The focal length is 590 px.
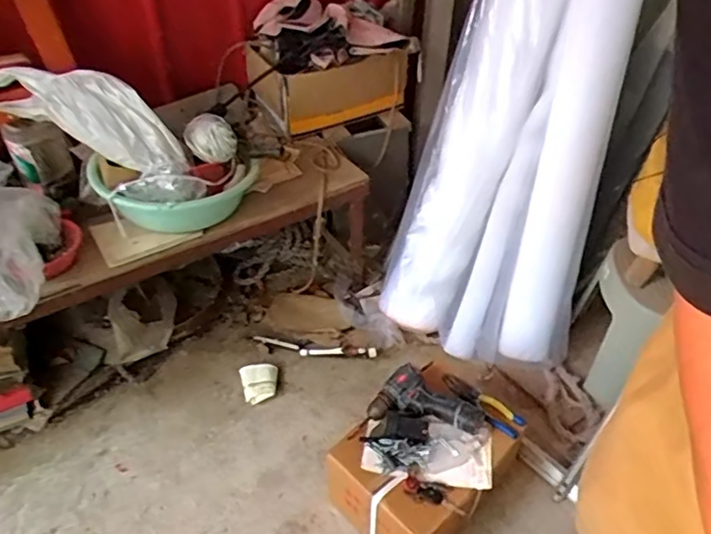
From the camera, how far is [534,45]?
134.9 centimetres

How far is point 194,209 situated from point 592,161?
92.1 centimetres

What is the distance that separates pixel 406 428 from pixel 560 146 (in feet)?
2.416

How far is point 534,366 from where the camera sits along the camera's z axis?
1.479 meters

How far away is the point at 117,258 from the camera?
126.1cm

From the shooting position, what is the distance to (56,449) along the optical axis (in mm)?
1394

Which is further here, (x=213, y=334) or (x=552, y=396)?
(x=213, y=334)

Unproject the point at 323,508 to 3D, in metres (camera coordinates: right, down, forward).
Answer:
(-0.068, 0.515, 1.256)

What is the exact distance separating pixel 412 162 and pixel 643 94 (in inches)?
26.99

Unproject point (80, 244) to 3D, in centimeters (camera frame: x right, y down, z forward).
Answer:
(-60.0, -4.9, 128.5)

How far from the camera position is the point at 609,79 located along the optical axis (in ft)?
4.428

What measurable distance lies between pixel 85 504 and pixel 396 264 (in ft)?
3.021

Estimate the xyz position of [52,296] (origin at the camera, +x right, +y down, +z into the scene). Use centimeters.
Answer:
(-62.0, 6.0, 120.5)

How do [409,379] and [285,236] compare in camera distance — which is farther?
[285,236]

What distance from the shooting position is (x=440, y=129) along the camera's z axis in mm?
1480

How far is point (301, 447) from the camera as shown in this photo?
4.500 ft

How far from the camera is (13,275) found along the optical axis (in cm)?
111.0

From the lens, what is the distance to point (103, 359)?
1548 millimetres

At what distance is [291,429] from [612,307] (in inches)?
31.32

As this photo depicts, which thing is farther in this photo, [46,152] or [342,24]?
[342,24]

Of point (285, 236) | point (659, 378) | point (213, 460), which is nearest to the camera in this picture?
point (659, 378)

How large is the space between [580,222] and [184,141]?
96.7 cm

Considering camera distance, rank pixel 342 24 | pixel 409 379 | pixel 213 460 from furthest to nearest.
pixel 342 24
pixel 213 460
pixel 409 379
